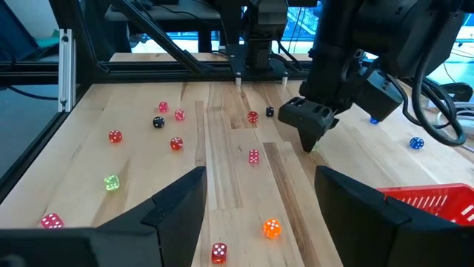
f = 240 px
**Question:** Give the along-axis distance from the fingertip plane to the small green die at column 112, row 184. [cm]
**Answer:** 14.8 centimetres

**Question:** Along the hand's own axes, what displacement gets it to the orange die at column 272, row 226, in cm?
**Answer:** 2.0 centimetres to the right / 12.1 centimetres down / 10.1 centimetres forward

**Question:** Along the gripper's pointing direction, would the red basket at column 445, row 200 lie beyond a 5.1 centimetres advance? (yes/no)
**Answer:** yes

**Question:** Per the end effector's camera, does it need to go up or down to point at the small green die at column 112, row 184?
**Answer:** down

**Question:** The red die at column 52, row 222: offset from the fingertips, in the hand frame, in cm?
**Answer:** 20.0 centimetres to the left / 11.0 centimetres down / 9.3 centimetres forward

**Question:** Which way, and how far, should the hand shift sideways to be centered on the small green die at column 112, row 184, in cm?
**Answer:** 16.5 centimetres to the left

**Question:** Exercise: find the lateral displacement from the fingertips to the red basket. [cm]
**Answer:** 20.5 centimetres to the right

